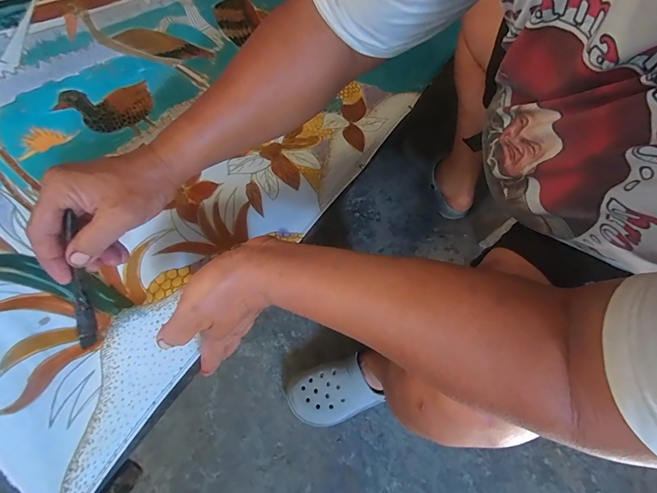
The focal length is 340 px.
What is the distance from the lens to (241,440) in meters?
0.694

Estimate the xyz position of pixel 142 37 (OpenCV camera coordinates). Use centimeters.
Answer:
(-29.2, -32.9, 54.4)

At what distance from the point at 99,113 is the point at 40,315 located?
0.903ft

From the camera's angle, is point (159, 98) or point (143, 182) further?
point (159, 98)

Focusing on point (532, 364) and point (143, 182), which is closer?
point (532, 364)

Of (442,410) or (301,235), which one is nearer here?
(442,410)

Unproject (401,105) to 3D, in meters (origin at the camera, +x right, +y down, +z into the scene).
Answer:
(0.147, -0.282, 0.672)

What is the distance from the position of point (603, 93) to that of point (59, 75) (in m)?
0.607

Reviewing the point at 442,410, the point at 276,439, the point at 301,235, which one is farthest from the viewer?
the point at 276,439

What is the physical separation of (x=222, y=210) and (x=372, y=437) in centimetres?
53.0

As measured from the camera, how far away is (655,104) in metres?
0.174

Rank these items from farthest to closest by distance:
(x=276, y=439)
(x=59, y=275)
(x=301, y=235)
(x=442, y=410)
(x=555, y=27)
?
(x=276, y=439) > (x=301, y=235) > (x=59, y=275) > (x=442, y=410) > (x=555, y=27)

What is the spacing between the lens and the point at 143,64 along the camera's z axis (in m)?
0.525

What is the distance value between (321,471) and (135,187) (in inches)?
24.44

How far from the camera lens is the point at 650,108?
0.580 feet

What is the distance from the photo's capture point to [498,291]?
0.228 meters

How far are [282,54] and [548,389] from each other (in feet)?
1.149

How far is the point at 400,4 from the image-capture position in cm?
27.6

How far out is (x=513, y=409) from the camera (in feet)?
0.683

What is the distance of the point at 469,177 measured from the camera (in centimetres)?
77.3

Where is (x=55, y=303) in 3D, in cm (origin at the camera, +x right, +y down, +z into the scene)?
(-27.9, 5.8, 36.3)

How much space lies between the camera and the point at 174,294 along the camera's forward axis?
40.0cm

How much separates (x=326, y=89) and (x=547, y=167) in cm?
22.6
